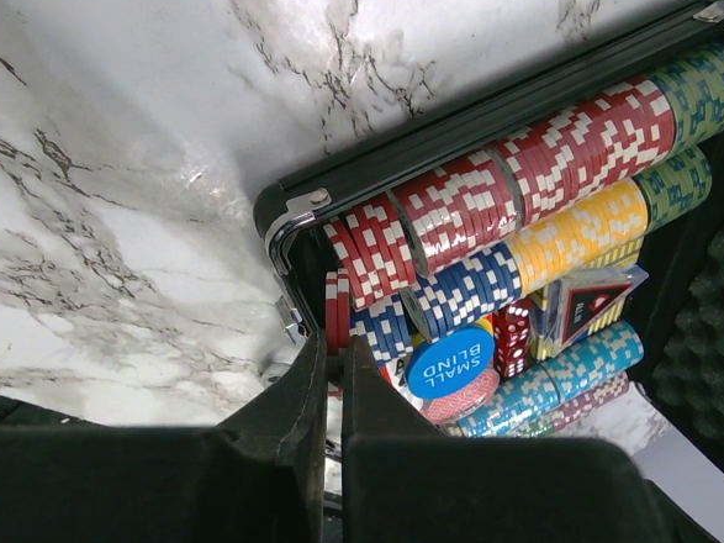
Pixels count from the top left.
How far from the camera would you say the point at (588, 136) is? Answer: 177 millimeters.
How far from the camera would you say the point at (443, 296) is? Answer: 200 millimeters.
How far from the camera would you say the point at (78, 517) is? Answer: 30 millimeters.
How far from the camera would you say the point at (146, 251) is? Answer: 180 millimeters.
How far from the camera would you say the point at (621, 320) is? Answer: 327 millimeters.
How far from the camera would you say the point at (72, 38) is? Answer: 131 millimeters.
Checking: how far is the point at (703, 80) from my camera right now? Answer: 184 millimeters.
